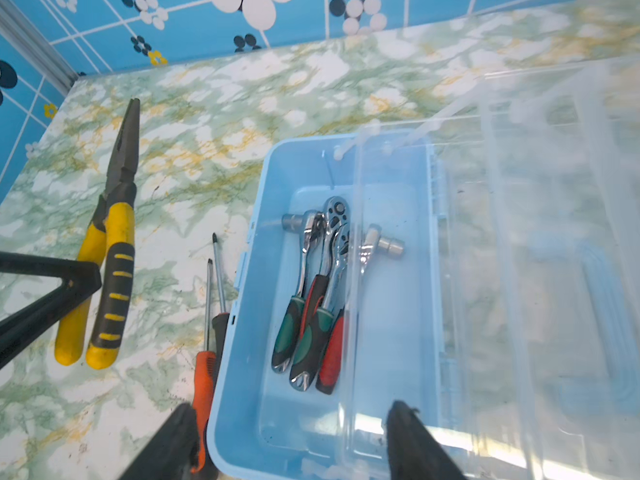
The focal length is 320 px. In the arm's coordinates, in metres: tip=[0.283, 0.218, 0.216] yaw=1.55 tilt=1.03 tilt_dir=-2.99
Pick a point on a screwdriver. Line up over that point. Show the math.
Screwdriver: pixel (203, 475)
Going straight down, the gripper lands at: (355, 432)
Offset right in the picture ≈ -0.121 m
Offset up in the picture ≈ -0.027 m
Picture right, in the arm's axes = (cos(yaw), sin(yaw)) = (cos(1.55), sin(1.55)) = (0.021, 1.000)
Picture up, in the arm's axes = (-sin(yaw), cos(yaw)) = (-1.000, 0.021)
Move = offset right × picture right + offset up × picture up = -0.121 × (0.021, 1.000) + (-0.027) × (-1.000, 0.021) = (0.024, -0.122) m
New position = tip + move = (0.283, 0.218) + (0.024, -0.122) = (0.307, 0.096) m
Distance to move = √(0.024² + (-0.122)²) = 0.124 m
Already lined up (within 0.02 m)? 0.124 ≥ 0.02, so no
